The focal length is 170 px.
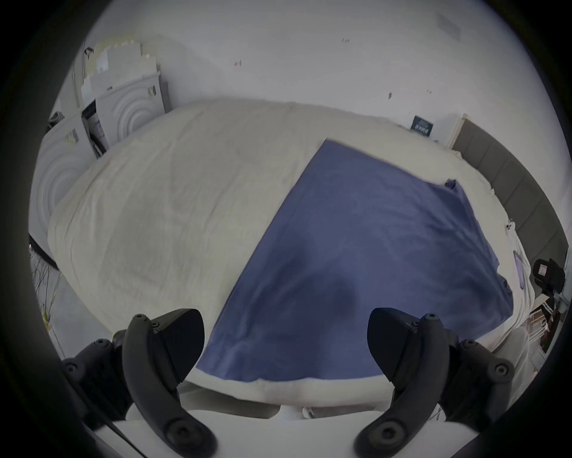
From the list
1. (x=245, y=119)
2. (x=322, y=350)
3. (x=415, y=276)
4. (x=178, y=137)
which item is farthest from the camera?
(x=245, y=119)

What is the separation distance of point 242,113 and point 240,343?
2.466 feet

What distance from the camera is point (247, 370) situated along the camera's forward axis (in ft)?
0.426

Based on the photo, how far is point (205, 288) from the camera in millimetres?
179

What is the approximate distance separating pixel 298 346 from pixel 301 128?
542 mm

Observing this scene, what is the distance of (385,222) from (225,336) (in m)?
0.283

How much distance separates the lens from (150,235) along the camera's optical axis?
0.215 meters

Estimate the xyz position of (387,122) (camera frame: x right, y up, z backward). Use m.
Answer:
(0.602, 0.642, -0.759)

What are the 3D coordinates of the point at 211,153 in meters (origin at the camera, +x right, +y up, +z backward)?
(-0.183, 0.184, -0.356)

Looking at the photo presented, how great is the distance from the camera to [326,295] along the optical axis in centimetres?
18.0

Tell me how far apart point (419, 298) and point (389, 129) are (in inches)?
32.09

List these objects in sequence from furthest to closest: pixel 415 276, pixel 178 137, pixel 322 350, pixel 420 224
pixel 178 137 > pixel 420 224 > pixel 415 276 > pixel 322 350

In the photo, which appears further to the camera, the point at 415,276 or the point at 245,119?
the point at 245,119

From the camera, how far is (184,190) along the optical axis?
10.84 inches

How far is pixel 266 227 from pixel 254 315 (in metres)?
0.121

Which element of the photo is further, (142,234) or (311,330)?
(142,234)

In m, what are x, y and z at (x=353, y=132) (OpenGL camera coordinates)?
(0.235, 0.339, -0.500)

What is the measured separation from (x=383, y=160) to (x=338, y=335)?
1.411ft

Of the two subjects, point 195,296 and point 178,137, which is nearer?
point 195,296

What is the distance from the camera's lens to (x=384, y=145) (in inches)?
18.18

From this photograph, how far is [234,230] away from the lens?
23.0 centimetres

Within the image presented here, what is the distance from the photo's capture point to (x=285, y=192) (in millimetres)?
281

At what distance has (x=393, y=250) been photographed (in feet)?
0.733
